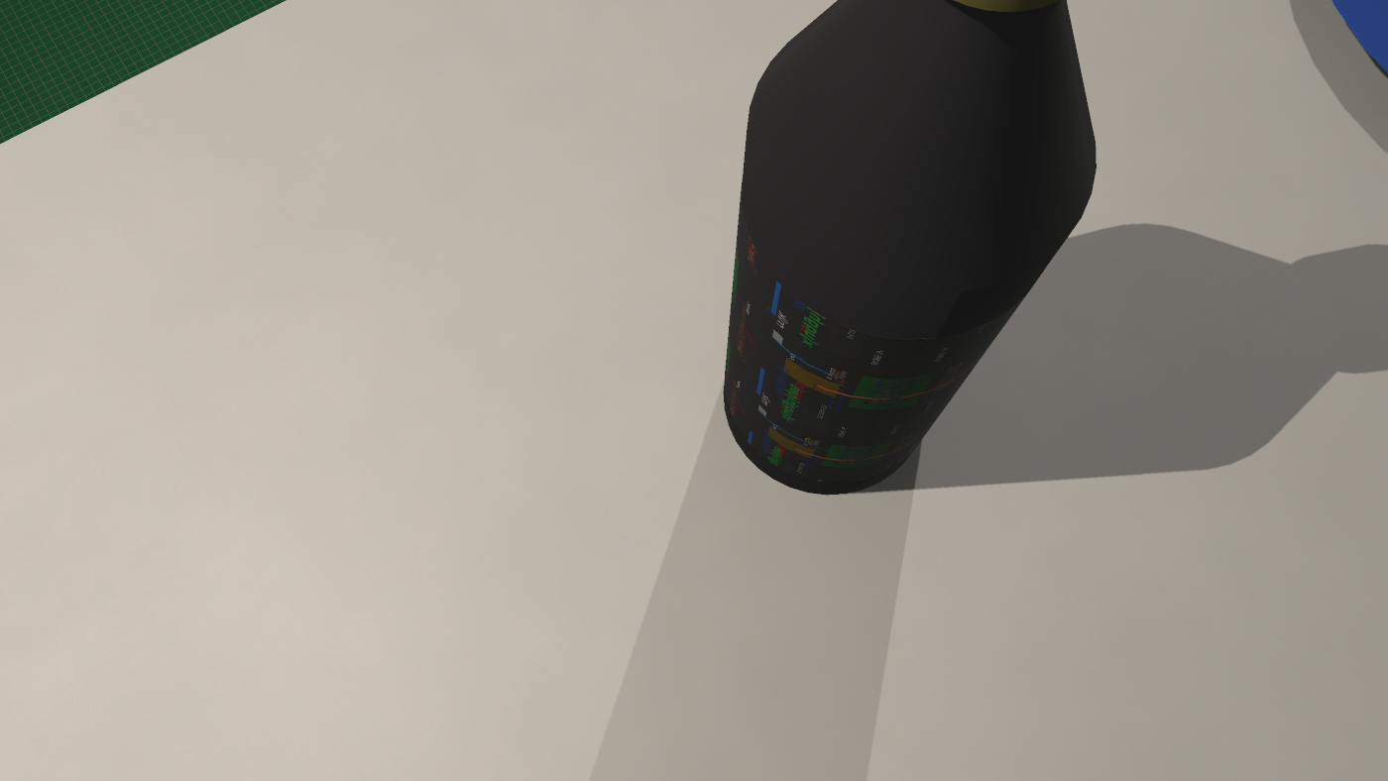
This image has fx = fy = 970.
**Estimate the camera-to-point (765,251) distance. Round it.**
20 cm

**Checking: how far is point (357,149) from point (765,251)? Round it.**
22 cm

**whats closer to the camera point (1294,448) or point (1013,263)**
point (1013,263)

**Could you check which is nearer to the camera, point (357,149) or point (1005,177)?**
point (1005,177)

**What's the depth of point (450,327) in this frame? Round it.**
34 cm

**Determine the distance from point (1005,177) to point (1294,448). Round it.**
22 cm

